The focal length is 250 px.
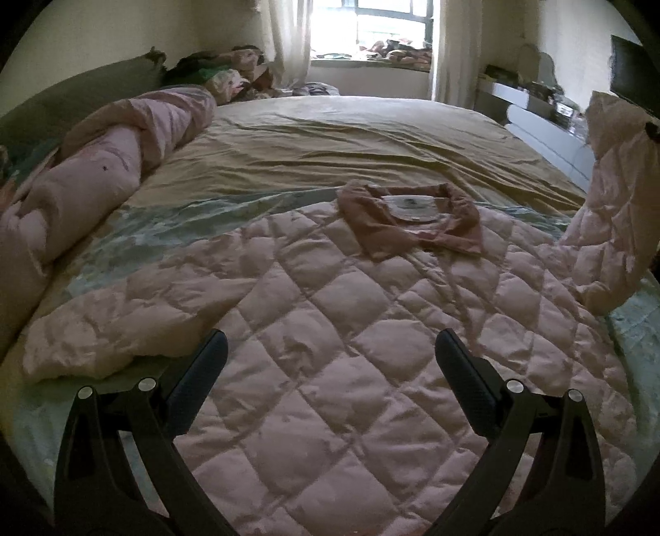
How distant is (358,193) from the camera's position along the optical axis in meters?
0.384

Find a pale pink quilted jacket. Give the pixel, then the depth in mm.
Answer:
[330,350], 229 mm

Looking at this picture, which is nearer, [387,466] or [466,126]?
[387,466]

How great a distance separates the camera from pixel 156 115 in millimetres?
566

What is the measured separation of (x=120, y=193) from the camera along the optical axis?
0.502m

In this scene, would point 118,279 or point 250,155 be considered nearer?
point 118,279

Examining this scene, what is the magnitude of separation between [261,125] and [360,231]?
2.467ft

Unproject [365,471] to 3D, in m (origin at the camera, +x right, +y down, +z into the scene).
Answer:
(0.027, 0.158, 0.143)

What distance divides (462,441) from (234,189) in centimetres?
54.9

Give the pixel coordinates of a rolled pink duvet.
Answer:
(95, 177)

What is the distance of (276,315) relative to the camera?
25.7 centimetres

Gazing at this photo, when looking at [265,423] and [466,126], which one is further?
[466,126]

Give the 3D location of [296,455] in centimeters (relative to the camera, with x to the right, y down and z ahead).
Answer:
(-2.5, 15.0, 15.4)

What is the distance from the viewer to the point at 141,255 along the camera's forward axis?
375 mm

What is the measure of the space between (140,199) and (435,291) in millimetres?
693

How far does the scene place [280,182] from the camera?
506 millimetres

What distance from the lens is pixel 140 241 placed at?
399mm

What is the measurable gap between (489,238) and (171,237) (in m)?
0.537

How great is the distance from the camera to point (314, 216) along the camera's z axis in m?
0.367
